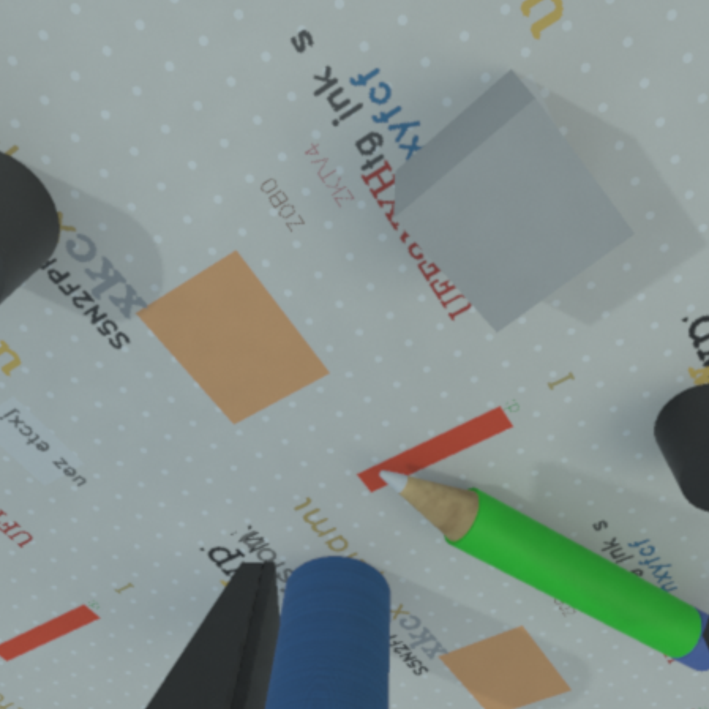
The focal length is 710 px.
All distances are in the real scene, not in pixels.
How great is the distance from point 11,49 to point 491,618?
0.201m

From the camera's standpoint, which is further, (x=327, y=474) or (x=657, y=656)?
(x=657, y=656)

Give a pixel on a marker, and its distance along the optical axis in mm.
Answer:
(559, 567), 192 mm

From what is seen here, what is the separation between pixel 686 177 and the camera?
154 mm

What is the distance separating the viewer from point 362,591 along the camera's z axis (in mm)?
206

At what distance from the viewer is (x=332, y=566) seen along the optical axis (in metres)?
0.212

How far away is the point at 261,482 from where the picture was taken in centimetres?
20.3

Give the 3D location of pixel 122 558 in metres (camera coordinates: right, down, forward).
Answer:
(-0.072, 0.063, 0.221)

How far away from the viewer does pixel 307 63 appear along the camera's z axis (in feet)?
0.485

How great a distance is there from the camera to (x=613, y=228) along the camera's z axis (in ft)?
0.423

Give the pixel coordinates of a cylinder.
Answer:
(327, 703)

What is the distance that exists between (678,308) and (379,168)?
0.079m

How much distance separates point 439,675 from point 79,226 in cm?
18.4

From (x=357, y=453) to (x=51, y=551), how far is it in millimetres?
104

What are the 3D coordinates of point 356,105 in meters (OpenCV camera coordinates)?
(0.000, -0.052, 0.151)

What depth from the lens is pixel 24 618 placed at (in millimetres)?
238

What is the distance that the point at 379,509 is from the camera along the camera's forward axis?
206 millimetres

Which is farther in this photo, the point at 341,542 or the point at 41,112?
the point at 341,542

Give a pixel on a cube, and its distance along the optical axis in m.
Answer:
[506,204], 0.128 m
